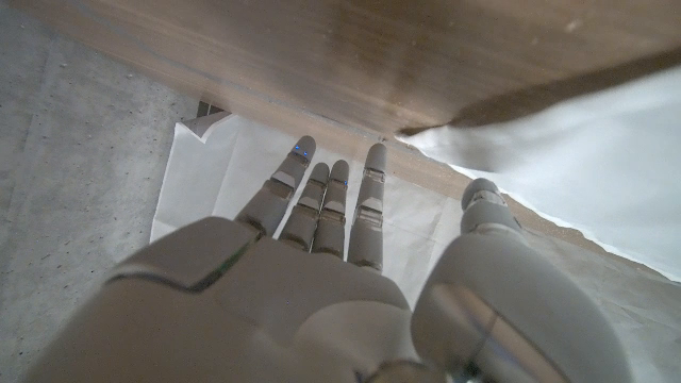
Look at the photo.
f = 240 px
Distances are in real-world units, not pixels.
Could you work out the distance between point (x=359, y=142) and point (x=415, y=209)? 250 mm
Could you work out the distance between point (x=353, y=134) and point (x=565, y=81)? 174 mm
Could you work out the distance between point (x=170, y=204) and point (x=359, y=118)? 514 mm
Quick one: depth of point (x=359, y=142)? 247 mm
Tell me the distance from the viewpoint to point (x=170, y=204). 505 mm
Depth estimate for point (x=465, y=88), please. 81 mm
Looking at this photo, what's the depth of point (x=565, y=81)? 60 mm
